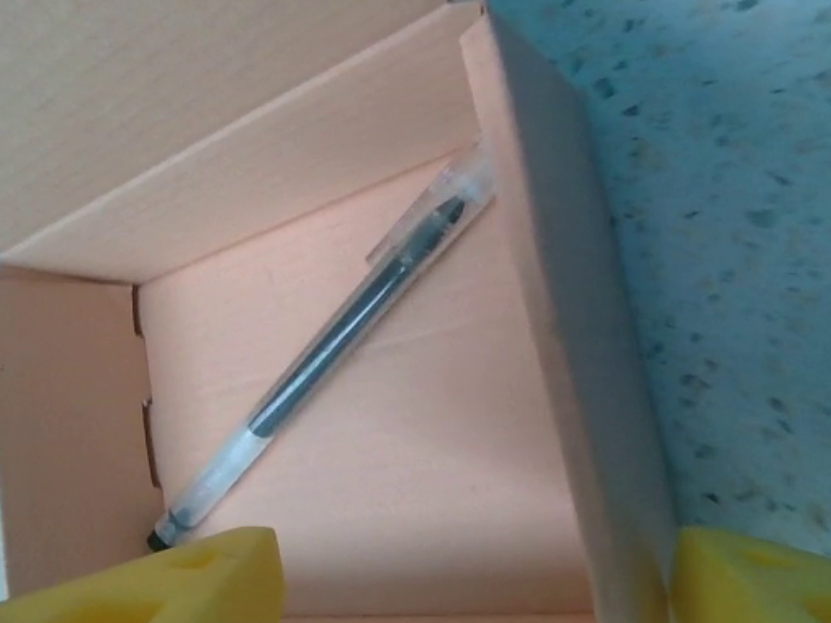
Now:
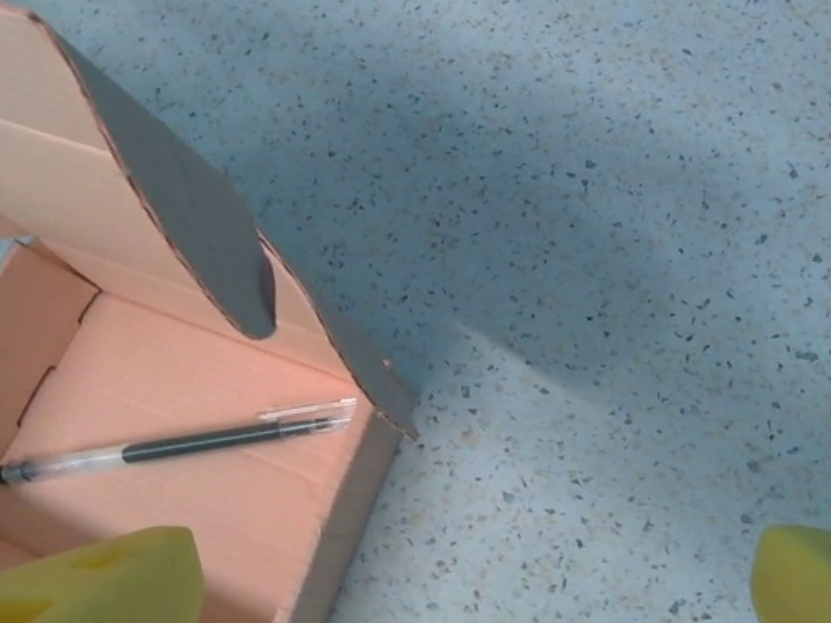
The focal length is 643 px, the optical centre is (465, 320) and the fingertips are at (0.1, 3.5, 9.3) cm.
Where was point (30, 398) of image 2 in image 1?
[148, 449]
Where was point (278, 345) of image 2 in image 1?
[349, 178]
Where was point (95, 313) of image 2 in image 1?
[147, 312]
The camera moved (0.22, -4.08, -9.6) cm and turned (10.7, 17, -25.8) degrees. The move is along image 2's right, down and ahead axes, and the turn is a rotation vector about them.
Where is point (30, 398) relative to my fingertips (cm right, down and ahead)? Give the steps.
Same point in image 1: (148, 449)
Lens distortion: small
With the camera's turn undone = (148, 449) rotated by (-10.7, -17, 25.8) degrees = (-221, 375)
Disparity in x = -221 - 30 = -251 px
Pixels from centre = -221 - 465 = -686 px
Depth = (focal length × move right - pixels from centre × move ahead) / disparity = (643 × 0.22 - (-686) × (-9.6)) / (-251) = (141.46 - 6585.6) / (-251) = -6444.14 / (-251) = 25.7 cm
Right of the camera ≈ -17.6 cm
Down from the camera ≈ 3.1 cm
Offset = (right, down, depth) - fingertips = (-17.6, 3.1, 25.7) - (0.1, 3.5, 9.3) = (-17.7, -0.4, 16.4) cm
Would the fingertips close on that exact spot? no
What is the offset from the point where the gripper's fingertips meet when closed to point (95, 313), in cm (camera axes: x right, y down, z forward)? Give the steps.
Same point in image 1: (147, 312)
Lens distortion: small
With the camera's turn undone = (147, 312) rotated by (-10.7, -17, 25.8) degrees = (-113, 224)
Disparity in x = -113 - 95 = -208 px
Pixels from centre = -113 - 465 = -578 px
Depth = (focal length × move right - pixels from centre × move ahead) / disparity = (643 × 0.22 - (-578) × (-9.6)) / (-208) = (141.46 - 5548.8) / (-208) = -5407.34 / (-208) = 26.0 cm
Right of the camera = (x - centre x) × depth / focal length = (95 - 465) × 26.0 / 643 = -15.0 cm
Down from the camera = (y - centre y) × depth / focal length = (313 - 320) × 26.0 / 643 = -0.3 cm
Offset = (right, down, depth) - fingertips = (-15.0, -0.3, 26.0) - (0.1, 3.5, 9.3) = (-15.1, -3.8, 16.7) cm
Would the fingertips close on that exact spot? no
